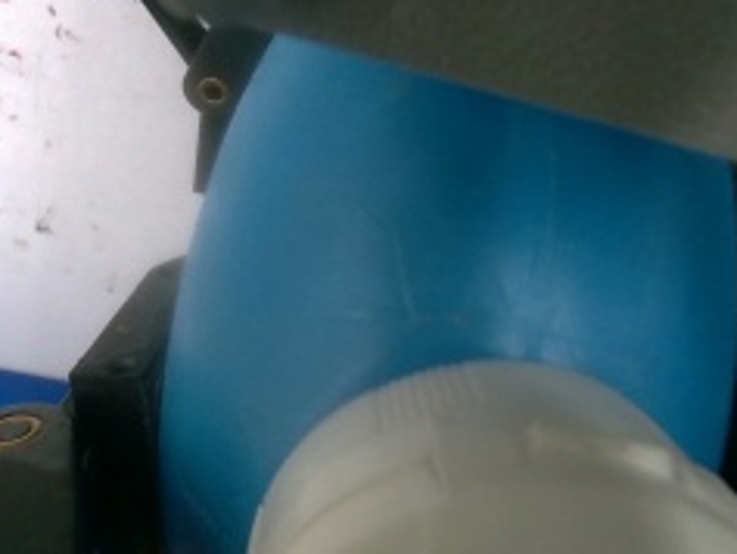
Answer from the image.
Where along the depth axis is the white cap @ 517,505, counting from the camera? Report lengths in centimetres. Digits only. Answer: 4.9
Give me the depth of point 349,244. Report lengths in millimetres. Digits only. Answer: 65
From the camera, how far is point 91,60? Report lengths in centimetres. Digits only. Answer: 29.0
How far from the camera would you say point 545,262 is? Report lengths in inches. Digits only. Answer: 2.5
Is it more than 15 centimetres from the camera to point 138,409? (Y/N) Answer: N
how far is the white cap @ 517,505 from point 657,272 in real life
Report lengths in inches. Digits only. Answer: 1.2
